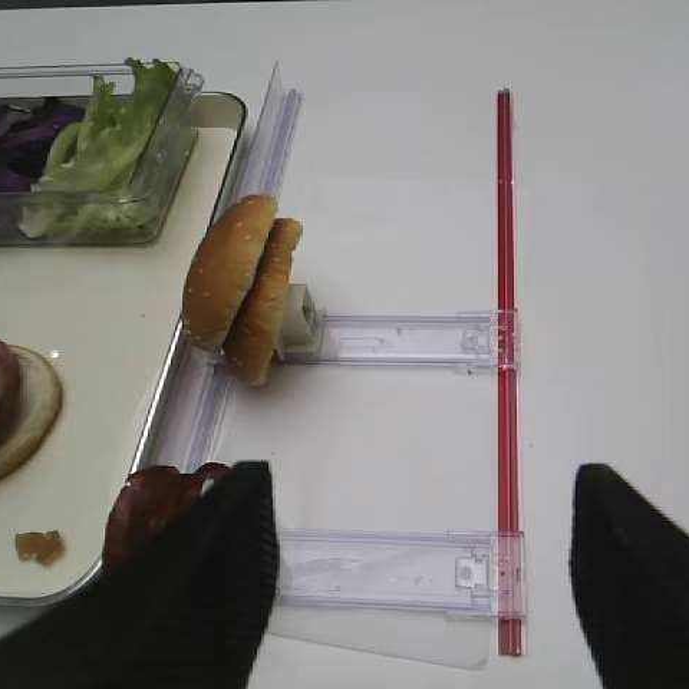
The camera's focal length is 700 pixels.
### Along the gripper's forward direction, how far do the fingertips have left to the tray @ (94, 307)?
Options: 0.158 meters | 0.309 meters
0.309 meters

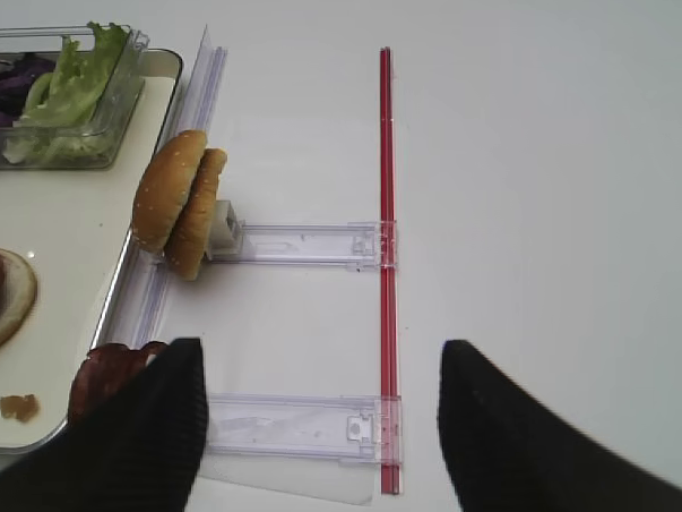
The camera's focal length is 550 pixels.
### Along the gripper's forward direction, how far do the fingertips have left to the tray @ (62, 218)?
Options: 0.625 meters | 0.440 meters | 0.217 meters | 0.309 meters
0.309 meters

